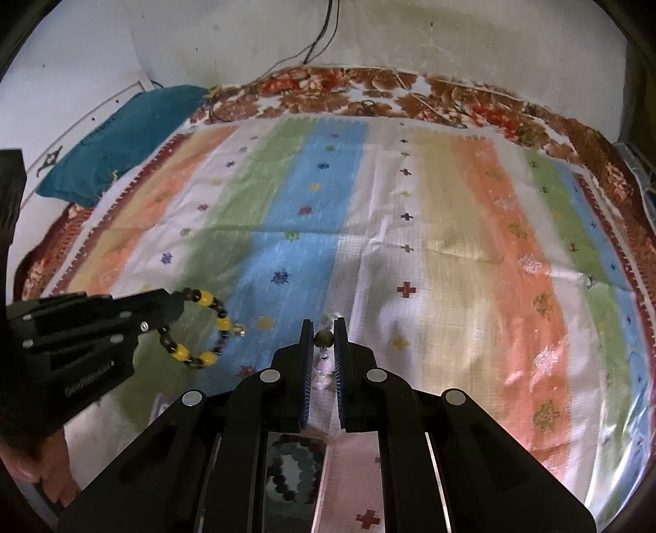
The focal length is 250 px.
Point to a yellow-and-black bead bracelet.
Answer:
(201,332)

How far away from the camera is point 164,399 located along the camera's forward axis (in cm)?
15.2

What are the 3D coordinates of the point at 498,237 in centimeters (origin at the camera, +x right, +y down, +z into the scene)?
(24.1, -4.3, 29.5)

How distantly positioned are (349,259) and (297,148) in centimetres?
29.8

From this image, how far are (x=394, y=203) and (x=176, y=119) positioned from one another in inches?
31.19

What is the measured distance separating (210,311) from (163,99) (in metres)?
0.848

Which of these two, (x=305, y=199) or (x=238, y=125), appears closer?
(x=305, y=199)

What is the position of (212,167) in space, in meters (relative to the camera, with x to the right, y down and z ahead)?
(-0.240, -0.209, 0.458)

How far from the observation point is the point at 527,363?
198mm

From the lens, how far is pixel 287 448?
17.7 centimetres

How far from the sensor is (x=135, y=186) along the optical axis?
48.3 cm

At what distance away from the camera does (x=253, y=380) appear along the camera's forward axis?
0.075m

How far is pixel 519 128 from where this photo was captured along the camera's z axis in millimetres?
480

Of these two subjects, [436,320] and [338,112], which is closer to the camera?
[436,320]

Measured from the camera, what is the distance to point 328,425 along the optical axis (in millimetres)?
194

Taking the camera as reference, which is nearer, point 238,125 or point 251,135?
point 251,135

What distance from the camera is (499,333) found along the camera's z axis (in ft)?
0.727

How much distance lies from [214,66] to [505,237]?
3.629ft
